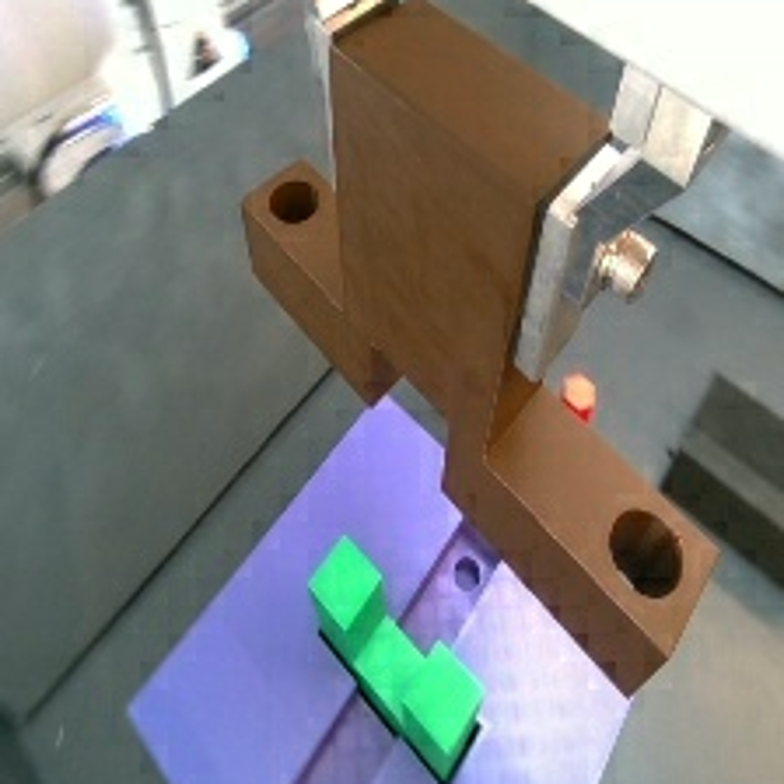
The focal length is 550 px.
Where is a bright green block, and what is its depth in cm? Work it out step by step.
Position in the image: (442, 701)
Opposite edges: (408, 694), (470, 726)
Size in the image = sqrt((470 - 408)^2 + (726 - 694)^2) = 70 px
Physical size ≈ 3.3 cm
Depth = focal length * physical size / size in the image = 550 * 3.3 / 70 = 25.9 cm
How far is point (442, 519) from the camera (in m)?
0.380
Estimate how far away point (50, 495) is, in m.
0.369
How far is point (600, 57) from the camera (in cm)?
62.1
